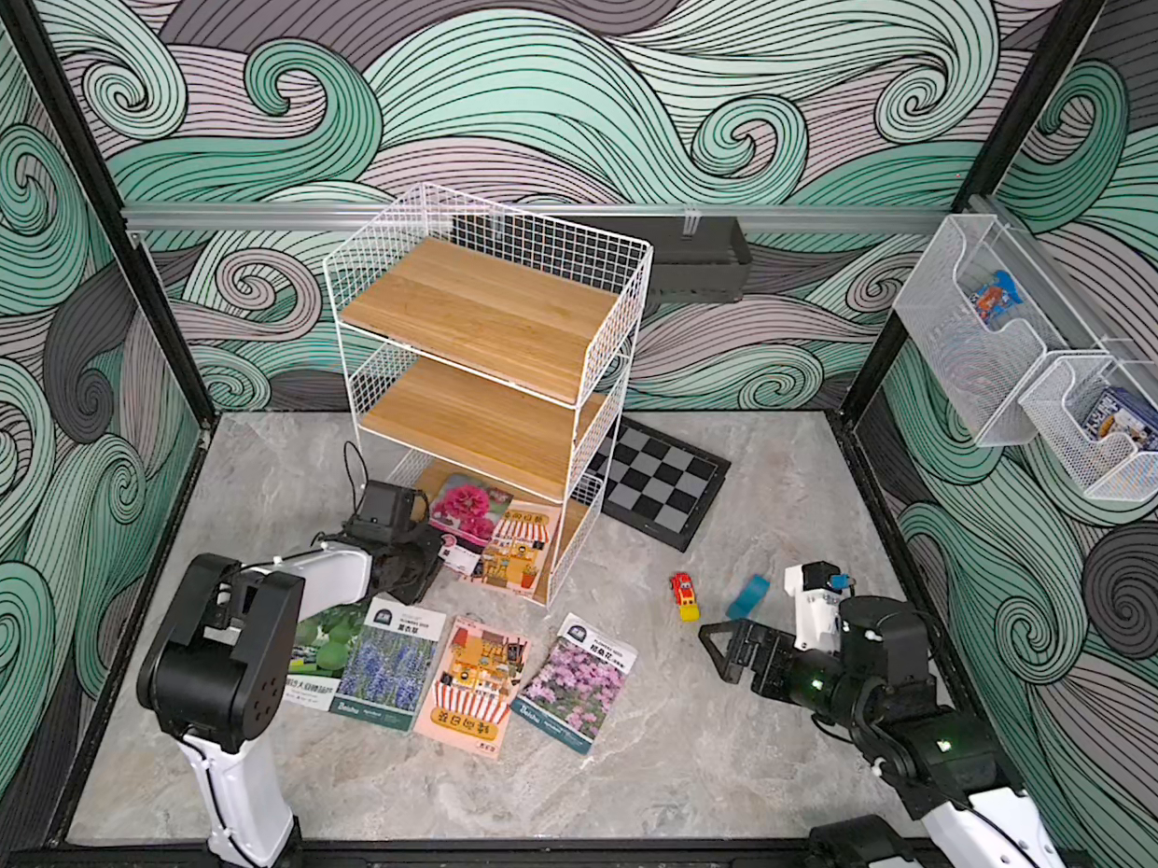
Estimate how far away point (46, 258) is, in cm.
85.3
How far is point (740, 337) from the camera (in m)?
1.165
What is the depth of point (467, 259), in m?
0.842
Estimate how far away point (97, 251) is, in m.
0.962
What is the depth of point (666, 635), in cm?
96.1
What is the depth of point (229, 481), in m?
1.140
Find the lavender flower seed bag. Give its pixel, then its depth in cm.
(387, 669), 92.5 cm
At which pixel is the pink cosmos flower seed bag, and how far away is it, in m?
(575, 688), 0.901 m
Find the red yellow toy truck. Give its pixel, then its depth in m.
(682, 585), 0.980 m
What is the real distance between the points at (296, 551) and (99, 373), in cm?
37.4
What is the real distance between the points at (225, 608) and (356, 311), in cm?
37.3
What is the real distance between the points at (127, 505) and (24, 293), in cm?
34.9
